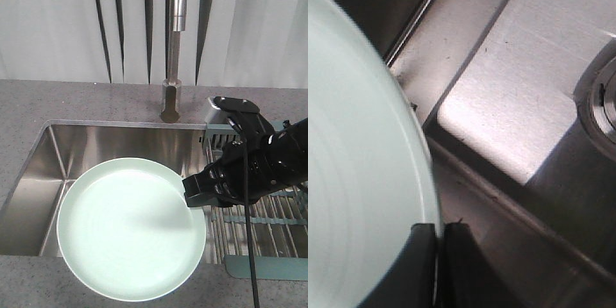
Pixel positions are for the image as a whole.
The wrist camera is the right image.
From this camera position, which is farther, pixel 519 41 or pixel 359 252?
pixel 519 41

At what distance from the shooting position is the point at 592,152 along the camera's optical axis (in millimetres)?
472

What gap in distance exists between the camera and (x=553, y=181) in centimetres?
48.1

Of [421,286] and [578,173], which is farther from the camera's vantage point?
[578,173]

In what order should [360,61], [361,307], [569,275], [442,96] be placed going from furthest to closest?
[442,96] → [569,275] → [360,61] → [361,307]

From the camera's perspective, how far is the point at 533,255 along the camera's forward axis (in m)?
0.477

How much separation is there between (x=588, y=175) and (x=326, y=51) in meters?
0.381

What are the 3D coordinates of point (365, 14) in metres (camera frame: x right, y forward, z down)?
(-0.104, 0.461, -0.150)

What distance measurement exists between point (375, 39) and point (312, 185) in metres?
0.365

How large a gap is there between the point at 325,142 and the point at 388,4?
38.6 cm

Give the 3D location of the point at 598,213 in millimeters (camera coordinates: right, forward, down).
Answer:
(140, 460, 62)

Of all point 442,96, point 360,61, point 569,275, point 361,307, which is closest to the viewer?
point 361,307

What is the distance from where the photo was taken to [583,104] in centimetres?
48.1

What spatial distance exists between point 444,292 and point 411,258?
1.9cm

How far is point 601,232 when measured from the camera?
455 mm

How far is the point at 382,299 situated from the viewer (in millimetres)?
78

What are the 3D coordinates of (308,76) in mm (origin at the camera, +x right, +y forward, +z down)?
(-50, 140, -25)

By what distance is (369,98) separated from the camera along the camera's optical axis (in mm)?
134

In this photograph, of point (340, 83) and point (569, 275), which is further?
point (569, 275)

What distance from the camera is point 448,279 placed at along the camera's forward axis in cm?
9.7

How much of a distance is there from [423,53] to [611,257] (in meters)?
0.319

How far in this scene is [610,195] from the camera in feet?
1.503

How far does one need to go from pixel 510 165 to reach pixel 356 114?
0.375 m
